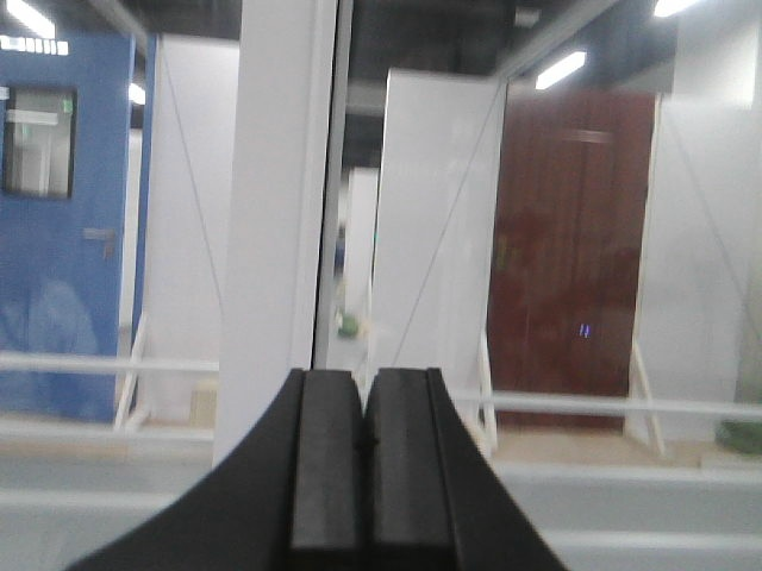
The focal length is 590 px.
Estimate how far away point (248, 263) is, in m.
0.44
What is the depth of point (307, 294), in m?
0.44
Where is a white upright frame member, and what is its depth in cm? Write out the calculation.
Position in the image: (274, 214)
Opposite edges: (229, 228), (320, 234)
Apparent size = √((320 − 229)² + (234 − 228)²) = 91 px
Physical size ≈ 6.8 cm
Distance from the camera = focal length × physical size ÷ apparent size = 590 × 6.8 ÷ 91 = 44.1 cm
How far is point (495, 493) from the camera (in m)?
0.08
